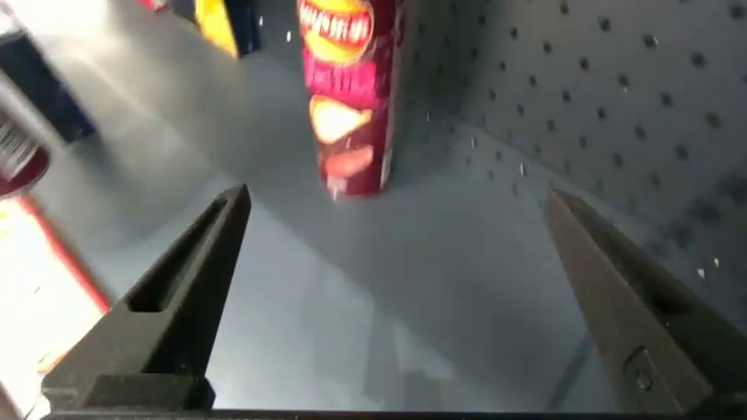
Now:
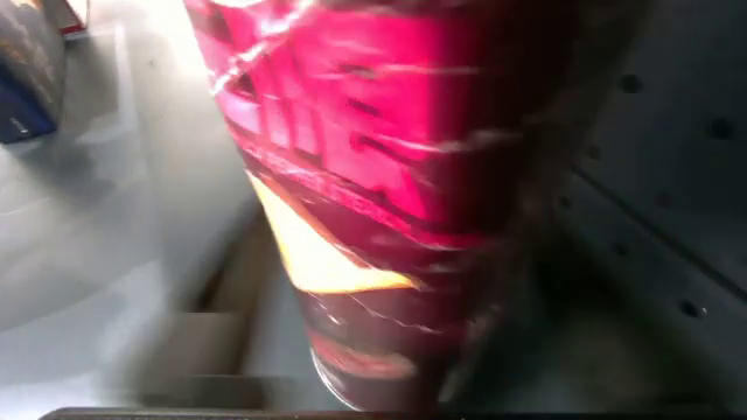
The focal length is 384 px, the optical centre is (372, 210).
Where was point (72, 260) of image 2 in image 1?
[168, 192]
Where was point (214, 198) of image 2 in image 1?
[231, 144]
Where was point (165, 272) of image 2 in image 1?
[228, 183]
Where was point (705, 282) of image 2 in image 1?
[459, 115]
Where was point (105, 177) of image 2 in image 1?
[150, 149]
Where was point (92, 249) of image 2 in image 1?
[175, 184]
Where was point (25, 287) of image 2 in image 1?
[151, 210]
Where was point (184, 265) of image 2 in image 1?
[238, 177]
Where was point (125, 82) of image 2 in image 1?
[108, 88]
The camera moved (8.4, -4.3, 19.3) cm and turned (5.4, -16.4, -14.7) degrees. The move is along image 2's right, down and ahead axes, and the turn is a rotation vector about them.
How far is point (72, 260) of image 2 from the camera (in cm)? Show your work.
In image 1: (168, 192)
Lens distortion: small
Without the rotation = (168, 192) rotated by (-5.4, 16.4, 14.7) degrees = (298, 195)
Shift in x = 298 - 72 = 226 px
Pixels from centre = 298 - 372 = -74 px
Depth = (focal length × move right - pixels from centre × move ahead) / shift = (384 × 8.4 - (-74) × 19.3) / 226 = (3225.6 - (-1428.2)) / 226 = 4653.8 / 226 = 20.6 cm
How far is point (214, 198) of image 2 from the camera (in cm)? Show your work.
In image 1: (231, 144)
Lens distortion: small
Without the rotation = (231, 144) rotated by (-5.4, 16.4, 14.7) degrees = (362, 165)
Shift in x = 362 - 214 = 148 px
Pixels from centre = 362 - 372 = -10 px
Depth = (focal length × move right - pixels from centre × move ahead) / shift = (384 × 8.4 - (-10) × 19.3) / 148 = (3225.6 - (-193)) / 148 = 3418.6 / 148 = 23.1 cm
